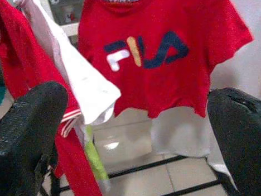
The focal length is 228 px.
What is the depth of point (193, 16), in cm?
47.8
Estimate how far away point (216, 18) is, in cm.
45.0
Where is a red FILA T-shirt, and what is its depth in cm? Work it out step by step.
Location: (160, 48)
Endpoints: (84, 0), (210, 79)
Apparent span = sqrt((210 - 84)**2 + (79 - 0)**2) = 149 px
Real span ~ 36.3 cm
Distance = focal length * real span / apparent span = 228 * 36.3 / 149 = 55.5 cm
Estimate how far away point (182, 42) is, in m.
0.527
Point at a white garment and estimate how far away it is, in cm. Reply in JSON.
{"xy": [76, 76], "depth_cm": 37.3}
